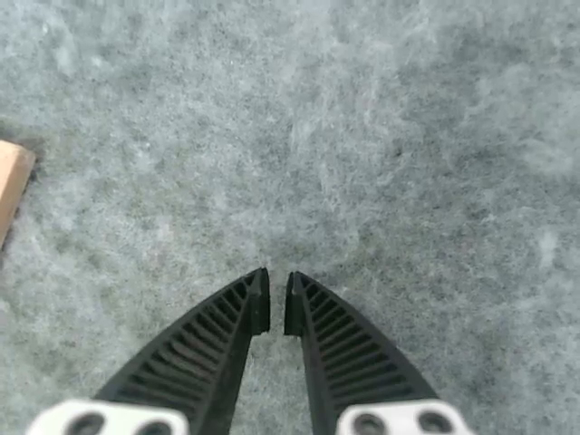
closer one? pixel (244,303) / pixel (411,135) pixel (244,303)
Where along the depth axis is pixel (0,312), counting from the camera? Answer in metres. 0.140 m
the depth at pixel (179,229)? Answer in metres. 0.143 m
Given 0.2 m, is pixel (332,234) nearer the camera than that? yes
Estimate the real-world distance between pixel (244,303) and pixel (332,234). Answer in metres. 0.044 m
